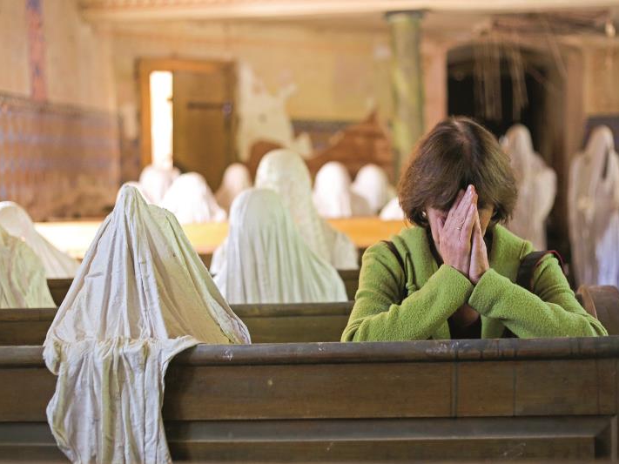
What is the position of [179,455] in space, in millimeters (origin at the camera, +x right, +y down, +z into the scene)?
(-356, 615, 2865)

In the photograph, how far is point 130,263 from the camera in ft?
10.4

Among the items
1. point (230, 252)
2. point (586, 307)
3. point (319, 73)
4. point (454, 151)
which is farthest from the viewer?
point (319, 73)

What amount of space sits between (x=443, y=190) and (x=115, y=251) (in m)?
1.05

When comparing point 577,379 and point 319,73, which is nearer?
point 577,379

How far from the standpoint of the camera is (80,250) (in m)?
8.62

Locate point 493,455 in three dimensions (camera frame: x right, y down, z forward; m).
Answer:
(0.49, 0.60, 2.79)

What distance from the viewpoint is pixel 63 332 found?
120 inches

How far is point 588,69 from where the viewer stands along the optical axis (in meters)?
15.0

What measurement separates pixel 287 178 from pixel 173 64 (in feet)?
19.5

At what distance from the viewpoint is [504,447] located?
280 centimetres

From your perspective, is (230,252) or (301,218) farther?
(301,218)

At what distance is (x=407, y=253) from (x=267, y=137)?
36.7ft

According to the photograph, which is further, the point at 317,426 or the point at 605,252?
the point at 605,252

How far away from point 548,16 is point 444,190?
11.5m

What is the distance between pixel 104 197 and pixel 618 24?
7172 millimetres

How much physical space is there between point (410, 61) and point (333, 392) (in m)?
8.98

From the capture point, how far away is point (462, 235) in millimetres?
2683

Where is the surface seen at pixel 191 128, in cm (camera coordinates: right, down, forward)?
(-152, -133, 1337)

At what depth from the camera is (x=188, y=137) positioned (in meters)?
13.4

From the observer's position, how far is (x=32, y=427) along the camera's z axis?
2925 millimetres

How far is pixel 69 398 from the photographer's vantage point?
2.87 metres

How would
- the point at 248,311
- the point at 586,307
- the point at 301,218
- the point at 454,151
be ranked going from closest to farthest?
the point at 454,151 < the point at 586,307 < the point at 248,311 < the point at 301,218
